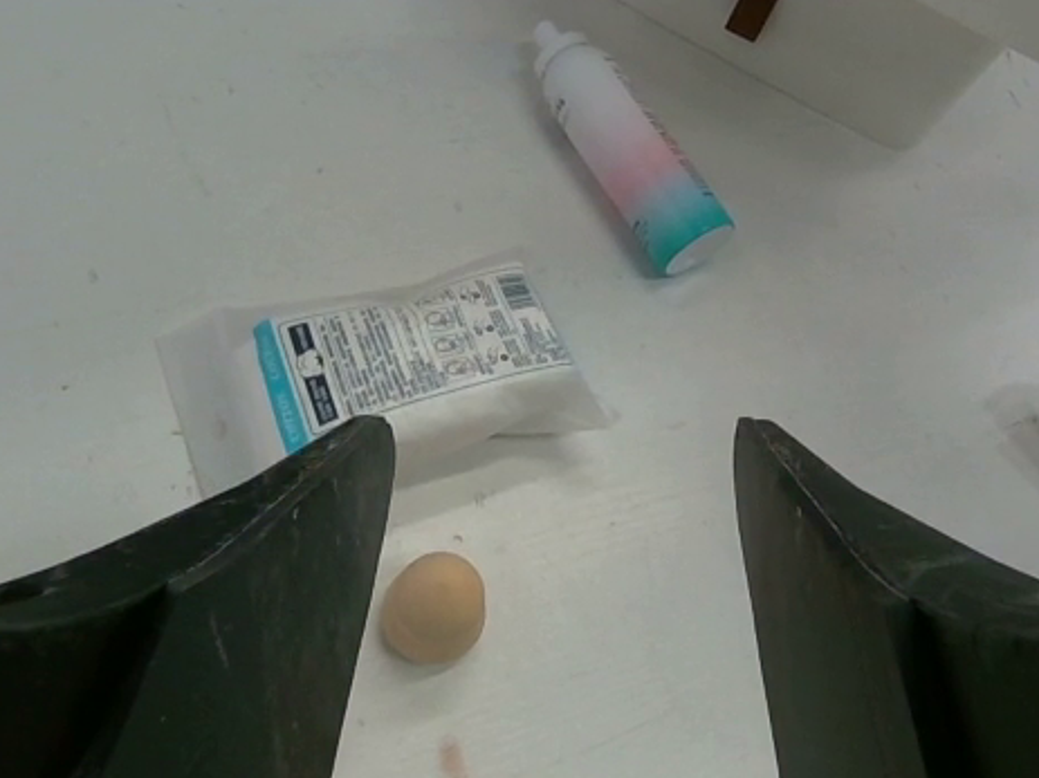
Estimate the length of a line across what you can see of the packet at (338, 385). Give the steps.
True span ≈ 16.0 cm
Opposite edges: (177, 416), (561, 343)
Apparent span = sqrt((561 - 177)^2 + (416 - 343)^2) = 391 px
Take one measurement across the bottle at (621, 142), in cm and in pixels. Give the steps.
True span ≈ 4.2 cm
Opposite edges: (588, 165), (657, 119)
Apparent span = sqrt((657 - 588)^2 + (165 - 119)^2) = 83 px
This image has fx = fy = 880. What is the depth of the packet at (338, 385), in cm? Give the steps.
Depth = focal length * true span / apparent span = 880 * 16.0 / 391 = 36.0 cm
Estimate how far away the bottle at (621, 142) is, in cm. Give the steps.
Depth = focal length * true span / apparent span = 880 * 4.2 / 83 = 44.5 cm
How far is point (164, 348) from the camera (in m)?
0.370
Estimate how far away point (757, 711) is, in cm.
37.1
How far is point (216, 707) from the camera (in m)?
0.083
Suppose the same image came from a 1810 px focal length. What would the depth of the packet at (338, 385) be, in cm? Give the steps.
Depth = focal length * true span / apparent span = 1810 * 16.0 / 391 = 74.1 cm
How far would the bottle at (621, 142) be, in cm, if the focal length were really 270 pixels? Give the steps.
Depth = focal length * true span / apparent span = 270 * 4.2 / 83 = 13.7 cm
